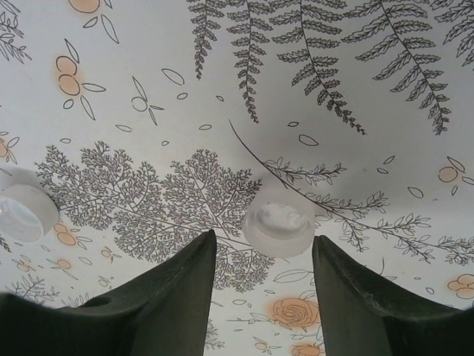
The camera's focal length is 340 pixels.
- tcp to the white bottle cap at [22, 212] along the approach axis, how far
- The white bottle cap at [22, 212]: 0.030 m.
